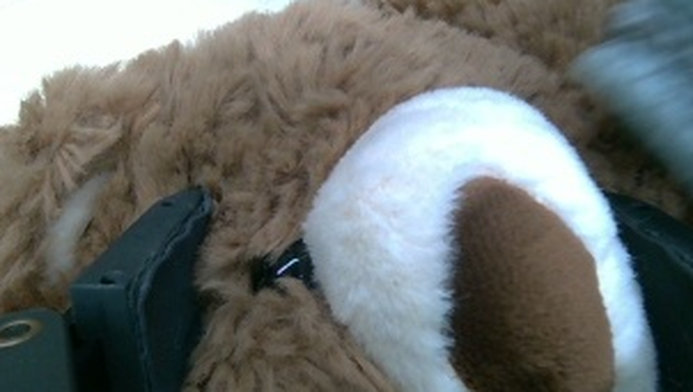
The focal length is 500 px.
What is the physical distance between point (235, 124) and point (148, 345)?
0.049 m

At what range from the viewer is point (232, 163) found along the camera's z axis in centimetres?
9.8

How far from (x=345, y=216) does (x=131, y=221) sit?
45 millimetres

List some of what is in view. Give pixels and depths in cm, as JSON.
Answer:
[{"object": "white muzzle", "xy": [407, 207], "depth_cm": 7.7}]

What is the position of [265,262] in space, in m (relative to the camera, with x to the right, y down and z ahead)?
(-0.015, 0.012, 0.090)

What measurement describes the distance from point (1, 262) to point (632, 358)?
0.108 metres

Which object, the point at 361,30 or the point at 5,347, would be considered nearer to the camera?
the point at 5,347

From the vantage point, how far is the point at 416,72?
11.0 centimetres

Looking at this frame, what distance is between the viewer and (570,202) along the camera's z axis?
0.256ft

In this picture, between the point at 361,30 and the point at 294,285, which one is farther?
the point at 361,30

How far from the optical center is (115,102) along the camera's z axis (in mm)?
103

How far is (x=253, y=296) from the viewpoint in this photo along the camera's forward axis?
86 mm

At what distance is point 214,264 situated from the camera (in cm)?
8.9

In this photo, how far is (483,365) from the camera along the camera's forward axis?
0.069 m

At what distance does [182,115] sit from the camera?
0.103m

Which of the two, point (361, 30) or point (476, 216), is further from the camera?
point (361, 30)

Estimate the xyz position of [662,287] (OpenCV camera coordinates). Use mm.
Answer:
(49, 14, 77)
